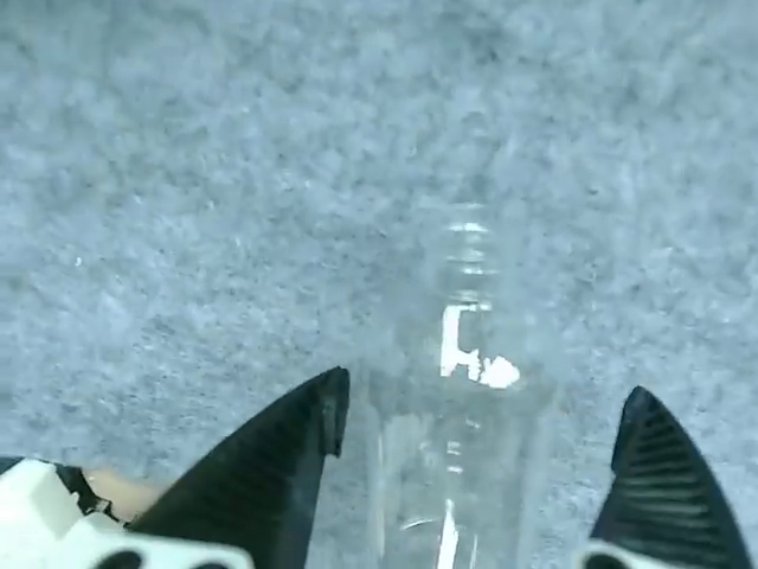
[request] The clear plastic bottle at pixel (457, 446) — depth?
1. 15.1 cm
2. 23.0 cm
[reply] 1. 15.1 cm
